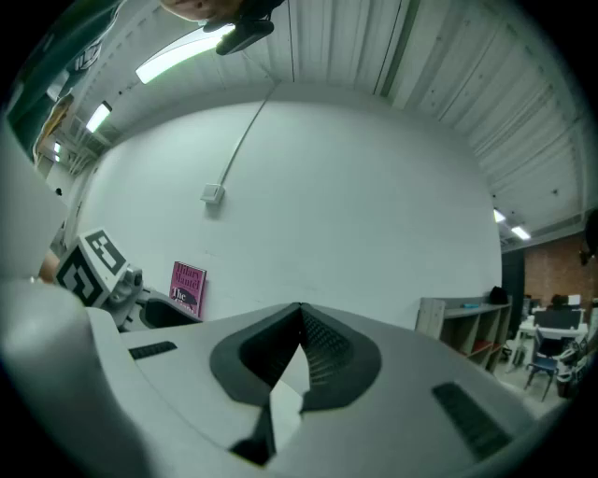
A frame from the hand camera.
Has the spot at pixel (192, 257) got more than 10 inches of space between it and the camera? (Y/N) Y.
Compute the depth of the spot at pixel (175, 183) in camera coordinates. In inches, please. 24.7 inches.
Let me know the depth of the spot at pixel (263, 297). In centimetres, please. 48.5 centimetres.
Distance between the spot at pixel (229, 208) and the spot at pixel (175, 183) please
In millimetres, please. 453 millimetres.
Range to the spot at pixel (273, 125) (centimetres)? 68.2 centimetres.
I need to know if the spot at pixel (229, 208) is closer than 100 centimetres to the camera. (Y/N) Y.
